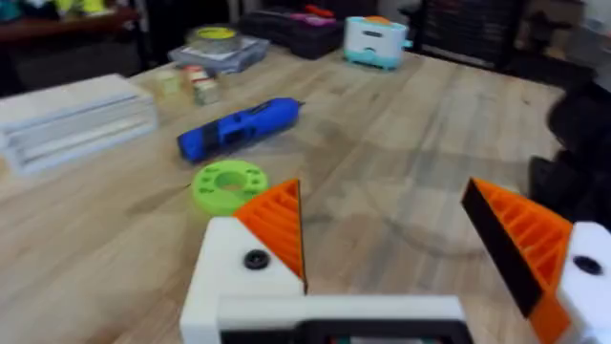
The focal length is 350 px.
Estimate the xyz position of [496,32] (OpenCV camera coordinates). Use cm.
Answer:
(80.2, -58.8, 143.6)

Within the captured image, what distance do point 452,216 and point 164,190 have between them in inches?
13.80

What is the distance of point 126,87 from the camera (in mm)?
506

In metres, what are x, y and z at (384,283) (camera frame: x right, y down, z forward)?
(0.080, 0.105, 0.340)

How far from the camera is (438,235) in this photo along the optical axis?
1.305 feet

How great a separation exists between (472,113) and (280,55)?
439 millimetres

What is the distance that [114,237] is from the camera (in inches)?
13.96

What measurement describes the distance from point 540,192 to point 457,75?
453 millimetres

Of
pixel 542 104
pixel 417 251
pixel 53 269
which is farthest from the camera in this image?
pixel 542 104

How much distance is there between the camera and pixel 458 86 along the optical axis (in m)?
0.756

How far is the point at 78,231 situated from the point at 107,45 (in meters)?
3.363

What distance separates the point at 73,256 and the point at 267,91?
433mm

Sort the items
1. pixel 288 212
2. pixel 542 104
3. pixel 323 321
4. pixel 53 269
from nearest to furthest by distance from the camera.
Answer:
pixel 323 321
pixel 288 212
pixel 53 269
pixel 542 104

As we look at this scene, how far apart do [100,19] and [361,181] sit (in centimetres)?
133.7

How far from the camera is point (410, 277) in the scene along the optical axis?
34.9cm

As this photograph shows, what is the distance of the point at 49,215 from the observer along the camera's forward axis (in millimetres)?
370

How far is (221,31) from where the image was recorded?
0.740m

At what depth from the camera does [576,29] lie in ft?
4.541

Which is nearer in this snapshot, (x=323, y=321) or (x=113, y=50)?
(x=323, y=321)

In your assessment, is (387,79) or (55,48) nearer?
(387,79)

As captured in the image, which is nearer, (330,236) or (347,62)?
(330,236)

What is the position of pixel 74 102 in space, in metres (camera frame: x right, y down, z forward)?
(-0.300, -0.096, 0.458)

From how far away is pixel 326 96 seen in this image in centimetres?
66.7
